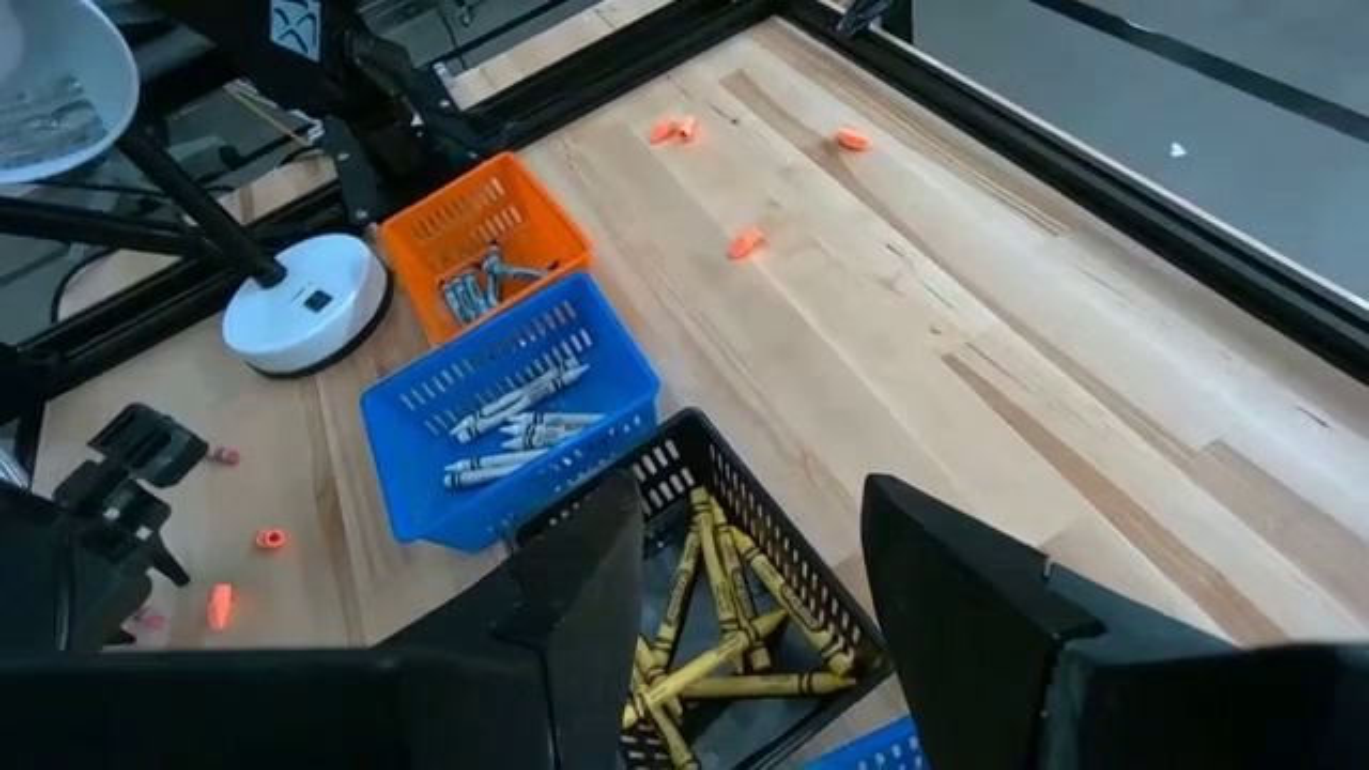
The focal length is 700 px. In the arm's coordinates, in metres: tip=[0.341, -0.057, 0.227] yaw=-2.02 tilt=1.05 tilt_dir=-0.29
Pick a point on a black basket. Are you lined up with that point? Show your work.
Black basket: at (743, 734)
Spot straight below the gripper: (858, 738)
Gap right in the picture ~ -0.052 m
Gap up in the picture ~ 0.014 m
Picture right, in the arm's axes = (cos(yaw), sin(yaw)) = (cos(-2.02), sin(-2.02)) = (-0.434, -0.901)
Picture up, in the arm's axes = (-sin(yaw), cos(yaw)) = (0.901, -0.434)
Move = gap right * picture right + gap up * picture up = -0.052 * (-0.434, -0.901) + 0.014 * (0.901, -0.434) = (0.035, 0.041) m
New position = tip + move = (0.341, -0.057) + (0.035, 0.041) = (0.376, -0.016) m
Distance to move = sqrt(0.035**2 + 0.041**2) = 0.054 m
Lined up (within 0.02 m)? 0.054 >= 0.02, so no
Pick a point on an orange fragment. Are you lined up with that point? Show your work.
Orange fragment: at (743, 244)
Spot straight below the gripper: (858, 738)
Gap right in the picture ~ -0.037 m
Gap up in the picture ~ 0.320 m
Picture right, in the arm's axes = (cos(yaw), sin(yaw)) = (cos(-2.02), sin(-2.02)) = (-0.434, -0.901)
Picture up, in the arm's axes = (-sin(yaw), cos(yaw)) = (0.901, -0.434)
Move = gap right * picture right + gap up * picture up = -0.037 * (-0.434, -0.901) + 0.320 * (0.901, -0.434) = (0.304, -0.106) m
New position = tip + move = (0.341, -0.057) + (0.304, -0.106) = (0.645, -0.163) m
Distance to move = sqrt(0.304**2 + (-0.106)**2) = 0.322 m
Lined up (within 0.02 m)? 0.322 >= 0.02, so no
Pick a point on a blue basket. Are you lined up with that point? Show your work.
Blue basket: at (563, 324)
Spot straight below the gripper: (858, 738)
Gap right in the picture ~ -0.148 m
Gap up in the picture ~ 0.245 m
Picture right, in the arm's axes = (cos(yaw), sin(yaw)) = (cos(-2.02), sin(-2.02)) = (-0.434, -0.901)
Picture up, in the arm's axes = (-sin(yaw), cos(yaw)) = (0.901, -0.434)
Move = gap right * picture right + gap up * picture up = -0.148 * (-0.434, -0.901) + 0.245 * (0.901, -0.434) = (0.285, 0.027) m
New position = tip + move = (0.341, -0.057) + (0.285, 0.027) = (0.626, -0.030) m
Distance to move = sqrt(0.285**2 + 0.027**2) = 0.286 m
Lined up (within 0.02 m)? 0.286 >= 0.02, so no
